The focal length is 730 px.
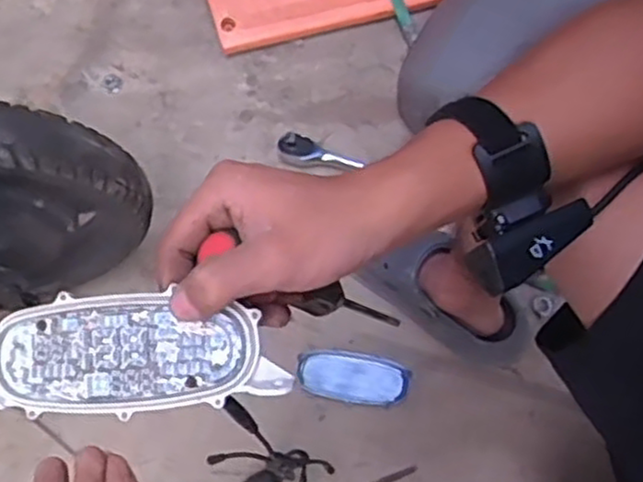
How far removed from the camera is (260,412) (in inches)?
32.49

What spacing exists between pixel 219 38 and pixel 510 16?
15.59 inches

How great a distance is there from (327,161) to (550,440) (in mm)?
431

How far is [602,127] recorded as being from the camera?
0.39 m

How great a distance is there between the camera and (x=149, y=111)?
39.74 inches

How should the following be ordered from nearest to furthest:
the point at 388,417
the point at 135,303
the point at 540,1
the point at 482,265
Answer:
the point at 135,303 → the point at 482,265 → the point at 388,417 → the point at 540,1

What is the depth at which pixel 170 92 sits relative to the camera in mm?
1017

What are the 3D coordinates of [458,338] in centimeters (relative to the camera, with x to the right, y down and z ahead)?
(16.2, 11.5, 86.2)

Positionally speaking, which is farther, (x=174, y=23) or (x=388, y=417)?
(x=174, y=23)

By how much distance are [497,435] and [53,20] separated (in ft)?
2.73

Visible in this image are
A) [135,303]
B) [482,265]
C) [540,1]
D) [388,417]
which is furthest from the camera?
[540,1]

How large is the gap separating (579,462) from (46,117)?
2.114 ft

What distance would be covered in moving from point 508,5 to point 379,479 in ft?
2.06

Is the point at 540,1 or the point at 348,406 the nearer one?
the point at 348,406

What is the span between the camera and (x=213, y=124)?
992 millimetres

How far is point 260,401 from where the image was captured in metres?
0.83

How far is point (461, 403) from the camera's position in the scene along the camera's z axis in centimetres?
83.9

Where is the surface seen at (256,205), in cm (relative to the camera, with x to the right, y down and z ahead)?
(-3.0, -1.6, 33.5)

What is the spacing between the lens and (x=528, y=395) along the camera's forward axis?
836 mm

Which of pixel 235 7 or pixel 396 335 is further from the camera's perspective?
pixel 235 7

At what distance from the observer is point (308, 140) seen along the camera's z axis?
3.125 feet

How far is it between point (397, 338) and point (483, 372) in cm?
10.7

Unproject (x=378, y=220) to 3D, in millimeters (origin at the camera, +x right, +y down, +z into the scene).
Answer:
(27, -10, 351)
